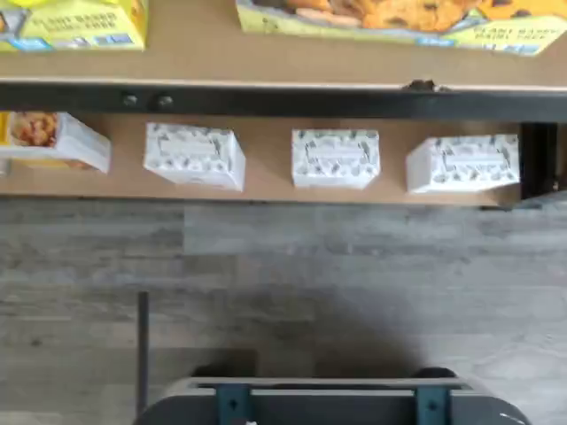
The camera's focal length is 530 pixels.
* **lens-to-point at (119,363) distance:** 99.0 centimeters
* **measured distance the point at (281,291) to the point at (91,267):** 35.4 centimeters
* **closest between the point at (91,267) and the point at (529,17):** The point at (529,17)
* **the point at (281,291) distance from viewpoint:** 98.5 centimeters
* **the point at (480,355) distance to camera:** 97.5 centimeters
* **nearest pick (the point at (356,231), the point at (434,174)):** The point at (434,174)
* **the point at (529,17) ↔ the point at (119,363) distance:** 93.2 centimeters
